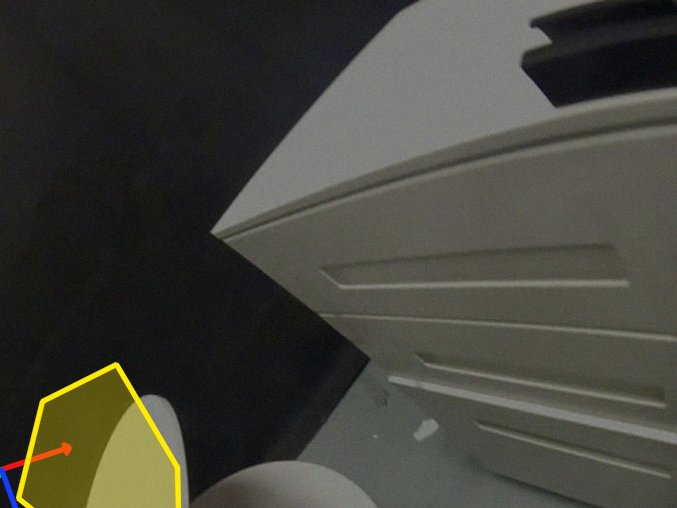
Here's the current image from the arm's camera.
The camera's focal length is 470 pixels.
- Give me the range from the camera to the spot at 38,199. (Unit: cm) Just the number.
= 58
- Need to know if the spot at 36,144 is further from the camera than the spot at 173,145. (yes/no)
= no
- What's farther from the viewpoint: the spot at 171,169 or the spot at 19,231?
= spot at 171,169
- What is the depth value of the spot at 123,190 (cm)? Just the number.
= 65
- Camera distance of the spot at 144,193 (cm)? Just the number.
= 67
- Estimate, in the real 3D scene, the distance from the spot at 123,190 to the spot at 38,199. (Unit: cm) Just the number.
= 13
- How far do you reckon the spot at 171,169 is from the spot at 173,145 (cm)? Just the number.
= 4
